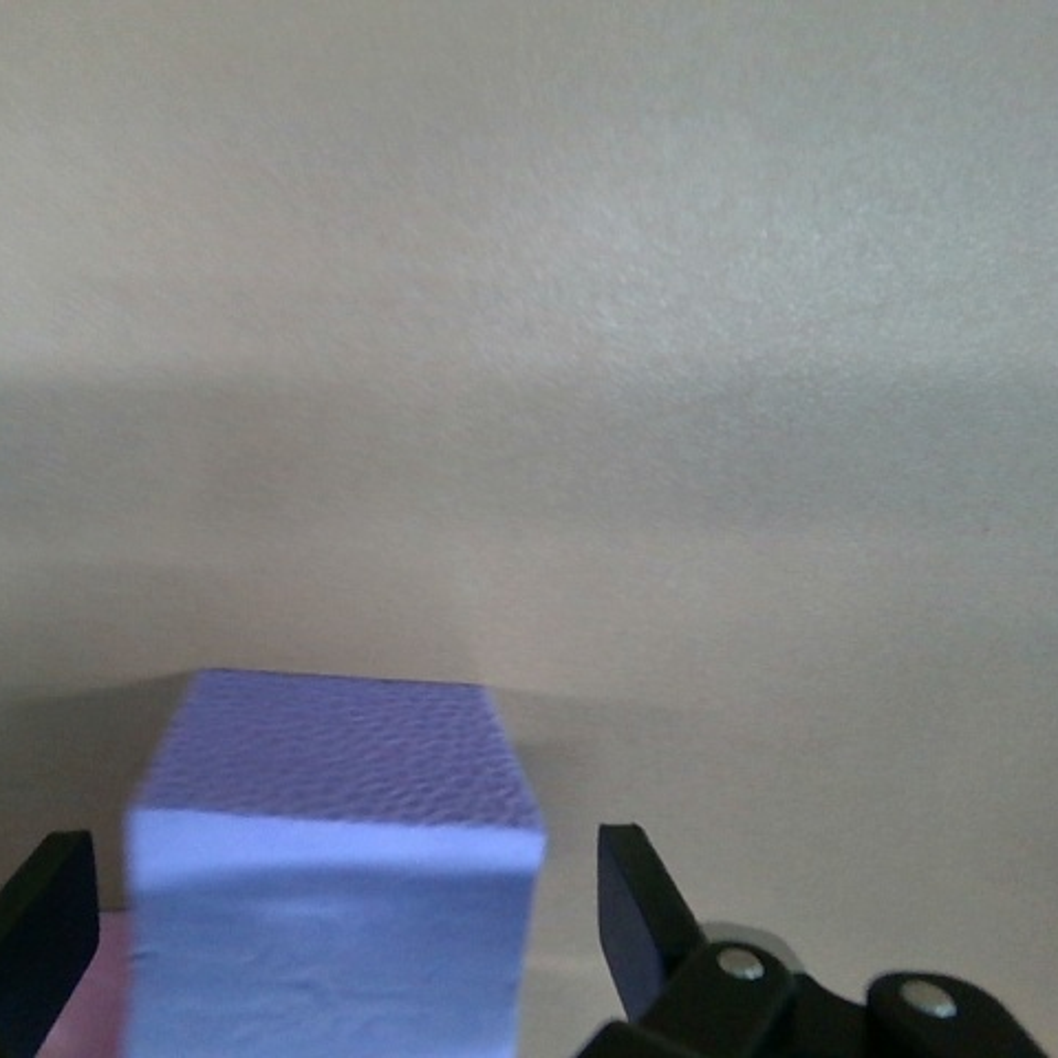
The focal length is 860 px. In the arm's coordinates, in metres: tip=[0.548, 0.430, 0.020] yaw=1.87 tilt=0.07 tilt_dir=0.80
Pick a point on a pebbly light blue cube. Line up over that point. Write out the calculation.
Pebbly light blue cube: pixel (338, 838)
Where the gripper would land: (348, 842)
Error right in the picture ≈ 0.000 m
Error up in the picture ≈ 0.023 m
Picture right, in the arm's axes = (cos(yaw), sin(yaw)) = (cos(1.87), sin(1.87)) = (-0.295, 0.956)
Picture up, in the arm's axes = (-sin(yaw), cos(yaw)) = (-0.956, -0.295)
Move = error right × picture right + error up × picture up = 0.000 × (-0.295, 0.956) + 0.023 × (-0.956, -0.295) = (-0.022, -0.007) m
Goal = tip + move = (0.548, 0.430) + (-0.022, -0.007) = (0.526, 0.423) m
Length of the move = √((-0.022)² + (-0.007)²) = 0.023 m
Lined up already (within 0.02 m)? 0.023 ≥ 0.02, so no
